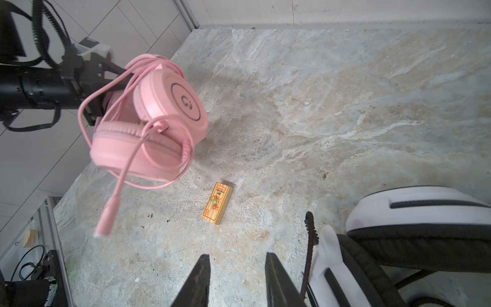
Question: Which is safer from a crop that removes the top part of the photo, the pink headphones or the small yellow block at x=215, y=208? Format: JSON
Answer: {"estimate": "the small yellow block"}

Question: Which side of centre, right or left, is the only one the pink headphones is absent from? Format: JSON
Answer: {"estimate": "right"}

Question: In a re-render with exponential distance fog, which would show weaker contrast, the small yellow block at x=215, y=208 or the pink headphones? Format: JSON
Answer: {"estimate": "the small yellow block"}

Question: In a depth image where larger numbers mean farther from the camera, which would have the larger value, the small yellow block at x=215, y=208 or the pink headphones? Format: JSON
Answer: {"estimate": "the small yellow block"}

